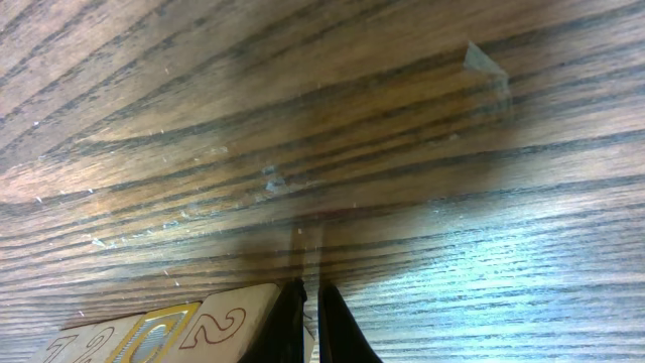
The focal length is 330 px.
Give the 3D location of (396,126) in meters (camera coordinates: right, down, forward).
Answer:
(0.017, -0.012, 0.071)

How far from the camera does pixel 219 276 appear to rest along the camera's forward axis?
10.8 cm

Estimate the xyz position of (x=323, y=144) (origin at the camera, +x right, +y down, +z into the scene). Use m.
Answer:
(0.001, -0.008, 0.077)

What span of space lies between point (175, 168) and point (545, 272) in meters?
0.100

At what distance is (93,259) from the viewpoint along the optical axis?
0.119 meters

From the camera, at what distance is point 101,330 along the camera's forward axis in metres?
0.132

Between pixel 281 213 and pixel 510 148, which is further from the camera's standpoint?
pixel 281 213

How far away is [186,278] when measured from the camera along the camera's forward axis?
0.367ft

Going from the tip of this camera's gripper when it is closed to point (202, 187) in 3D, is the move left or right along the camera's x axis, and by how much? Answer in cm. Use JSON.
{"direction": "left", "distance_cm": 3.3}

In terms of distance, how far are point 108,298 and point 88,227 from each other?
36 millimetres

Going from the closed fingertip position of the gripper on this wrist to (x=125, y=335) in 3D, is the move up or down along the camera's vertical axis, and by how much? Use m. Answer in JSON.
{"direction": "down", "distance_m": 0.022}

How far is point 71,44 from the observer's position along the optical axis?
0.261 feet

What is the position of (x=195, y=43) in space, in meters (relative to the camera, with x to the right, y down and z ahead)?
(-0.028, -0.030, 0.073)

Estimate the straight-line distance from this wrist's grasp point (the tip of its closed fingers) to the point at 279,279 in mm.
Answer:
15

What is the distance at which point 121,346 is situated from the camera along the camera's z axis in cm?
11.4

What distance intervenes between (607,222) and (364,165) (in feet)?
0.178

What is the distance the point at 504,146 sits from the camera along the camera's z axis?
0.068 metres

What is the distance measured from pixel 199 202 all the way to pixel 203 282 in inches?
1.32

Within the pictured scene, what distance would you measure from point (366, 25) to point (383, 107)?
0.017 m

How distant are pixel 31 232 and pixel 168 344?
6.9cm

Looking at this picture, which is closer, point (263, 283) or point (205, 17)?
point (205, 17)

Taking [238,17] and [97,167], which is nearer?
[238,17]

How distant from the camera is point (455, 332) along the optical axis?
0.316ft

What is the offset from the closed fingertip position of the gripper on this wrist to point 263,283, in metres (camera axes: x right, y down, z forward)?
(-0.018, -0.002, 0.010)

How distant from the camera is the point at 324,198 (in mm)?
84
